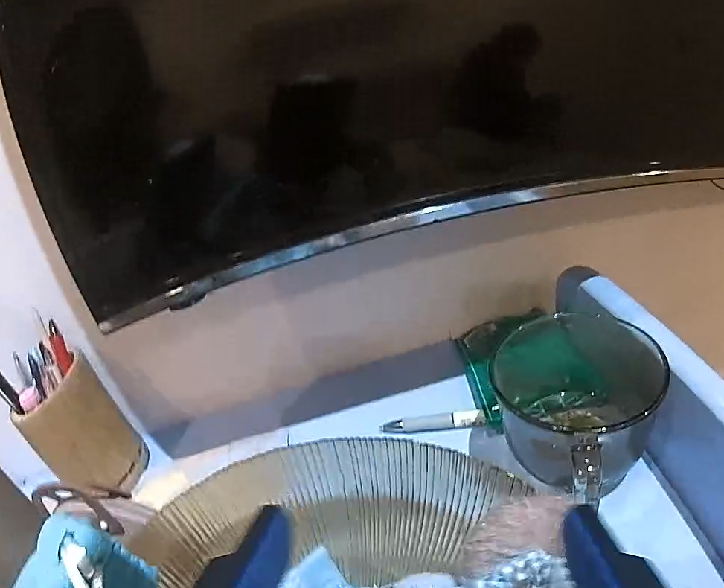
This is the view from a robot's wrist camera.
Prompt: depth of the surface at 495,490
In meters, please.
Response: approximately 0.228 m

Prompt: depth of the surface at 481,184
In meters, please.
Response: approximately 0.255 m

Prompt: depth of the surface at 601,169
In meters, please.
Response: approximately 0.255 m

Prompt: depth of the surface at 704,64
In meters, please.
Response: approximately 0.225 m

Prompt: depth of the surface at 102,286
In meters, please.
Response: approximately 0.252 m

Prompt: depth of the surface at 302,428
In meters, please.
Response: approximately 0.379 m

